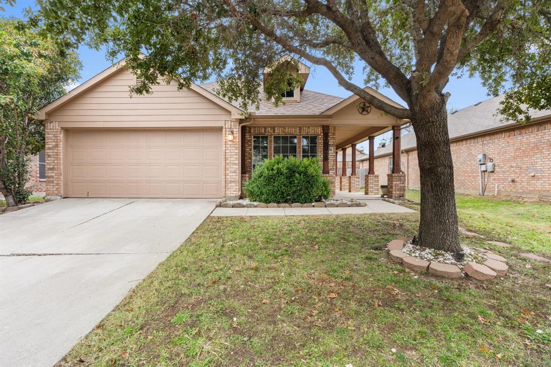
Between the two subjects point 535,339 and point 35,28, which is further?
point 35,28

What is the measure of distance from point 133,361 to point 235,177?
6.52m

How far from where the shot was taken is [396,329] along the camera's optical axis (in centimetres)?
196

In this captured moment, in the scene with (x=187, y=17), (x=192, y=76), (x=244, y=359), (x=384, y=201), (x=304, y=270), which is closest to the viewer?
(x=244, y=359)

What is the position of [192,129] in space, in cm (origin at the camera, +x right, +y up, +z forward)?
(-293, 192, 827)

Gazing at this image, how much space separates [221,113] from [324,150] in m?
3.99

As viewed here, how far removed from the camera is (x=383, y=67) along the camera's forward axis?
11.6 feet

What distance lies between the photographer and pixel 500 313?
7.14 feet

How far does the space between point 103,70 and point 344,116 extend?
850 centimetres

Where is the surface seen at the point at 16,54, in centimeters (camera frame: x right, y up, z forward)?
(-689, 344, 623)

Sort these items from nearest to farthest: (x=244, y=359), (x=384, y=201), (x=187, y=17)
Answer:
(x=244, y=359), (x=187, y=17), (x=384, y=201)

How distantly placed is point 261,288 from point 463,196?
42.7ft

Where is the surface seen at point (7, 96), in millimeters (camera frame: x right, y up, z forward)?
(-6749, 2191, 5887)

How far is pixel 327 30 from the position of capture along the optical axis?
17.3 feet

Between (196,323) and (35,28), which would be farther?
(35,28)

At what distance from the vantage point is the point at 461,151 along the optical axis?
12.7 metres

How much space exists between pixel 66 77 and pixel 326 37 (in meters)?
9.38

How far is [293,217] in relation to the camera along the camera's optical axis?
5.83m

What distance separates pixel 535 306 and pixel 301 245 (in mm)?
2678

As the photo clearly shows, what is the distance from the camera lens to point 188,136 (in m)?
8.30

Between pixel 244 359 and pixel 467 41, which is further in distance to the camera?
pixel 467 41

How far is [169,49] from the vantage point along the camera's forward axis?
398 centimetres

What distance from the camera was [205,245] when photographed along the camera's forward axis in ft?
12.8
